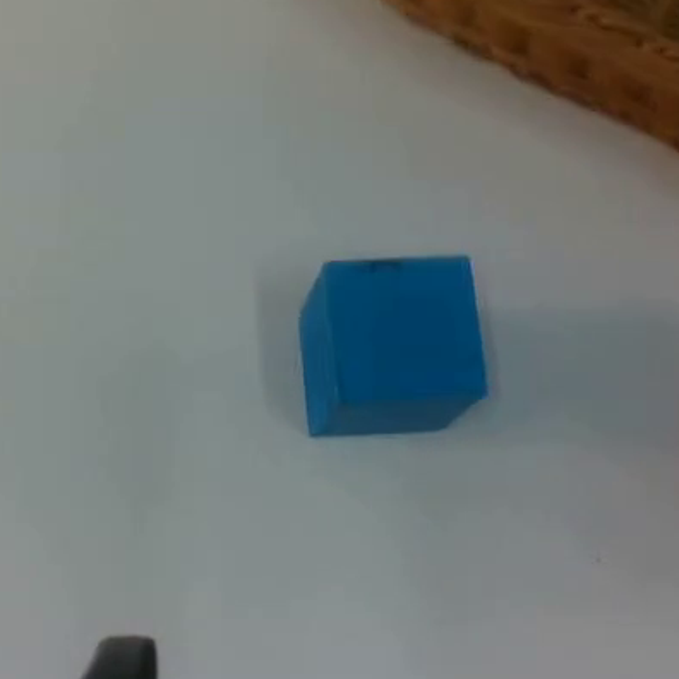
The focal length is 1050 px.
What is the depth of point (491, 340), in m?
0.398
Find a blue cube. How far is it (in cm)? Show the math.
Position in the image: (388, 326)
Edge pixels: (303, 351), (481, 341)
Size in the image = √((481 - 303)² + (351 - 341)²) = 178 px
Real size ≈ 6.2 cm
Distance = focal length · real size / size in the image = 1050 · 6.2 / 178 = 36.6 cm
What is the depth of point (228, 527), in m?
0.370
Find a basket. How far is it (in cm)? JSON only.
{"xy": [638, 55], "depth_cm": 36.2}
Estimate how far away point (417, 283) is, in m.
0.350
